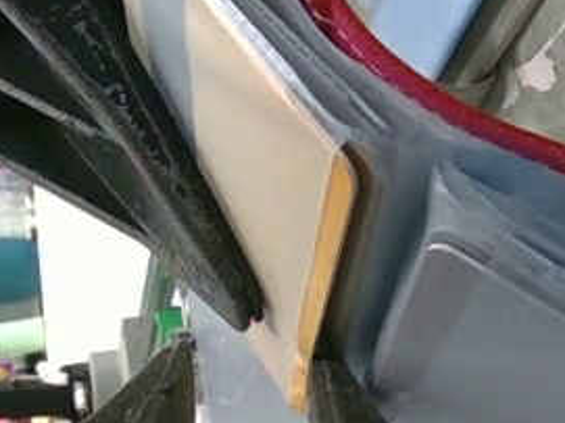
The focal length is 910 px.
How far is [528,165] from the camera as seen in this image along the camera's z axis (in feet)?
0.376

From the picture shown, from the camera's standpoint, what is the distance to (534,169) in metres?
0.115

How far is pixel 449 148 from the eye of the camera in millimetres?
113

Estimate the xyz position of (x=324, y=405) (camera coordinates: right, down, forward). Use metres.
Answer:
(0.005, 0.024, 0.113)

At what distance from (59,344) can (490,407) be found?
2.642m

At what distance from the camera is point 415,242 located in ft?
0.384

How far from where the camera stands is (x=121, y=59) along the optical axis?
0.472ft

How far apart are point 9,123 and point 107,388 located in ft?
3.316

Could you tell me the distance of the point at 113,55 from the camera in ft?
0.471

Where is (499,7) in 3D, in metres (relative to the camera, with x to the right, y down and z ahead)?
(0.069, -0.065, 0.291)

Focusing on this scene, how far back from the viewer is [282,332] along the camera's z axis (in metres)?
0.146

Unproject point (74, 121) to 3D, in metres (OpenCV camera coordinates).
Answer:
(-0.037, -0.016, 0.159)

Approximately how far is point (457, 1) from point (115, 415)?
0.227m

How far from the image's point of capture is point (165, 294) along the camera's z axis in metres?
1.034

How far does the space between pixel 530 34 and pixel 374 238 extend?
19.0 centimetres

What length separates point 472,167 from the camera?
0.373ft

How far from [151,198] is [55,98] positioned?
0.025 metres
